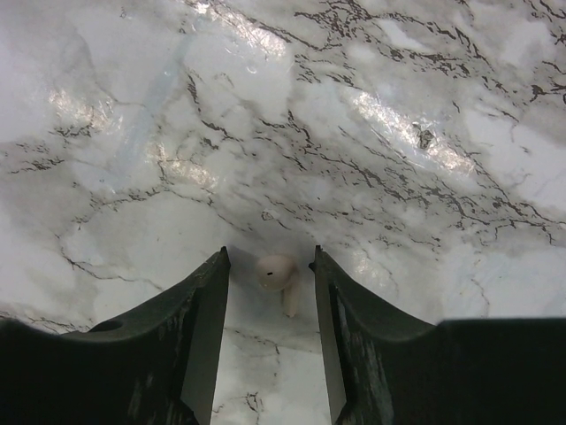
Q1. distance camera the point at 3,197
A rough figure will do.
A1. approx. 6in

Q2. What's the distance to the point at 166,317 from the camera position? A rough figure will do.
A2. approx. 3in

Q3. Which is the closer of the two, the point at 474,300 or the point at 462,128?
A3. the point at 462,128

